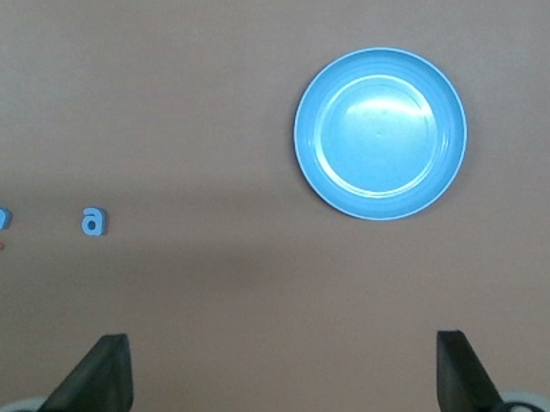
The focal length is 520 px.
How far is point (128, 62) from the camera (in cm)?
61.2
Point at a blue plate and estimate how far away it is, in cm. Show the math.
Location: (380, 118)
Edges: (294, 134), (466, 134)
Size in pixels = 466 - 294 = 172 px
Real size: about 19.7 cm
Depth = focal length * real size / size in pixels = 520 * 19.7 / 172 = 59.6 cm
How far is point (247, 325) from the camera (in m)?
0.63
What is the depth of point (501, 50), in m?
0.61
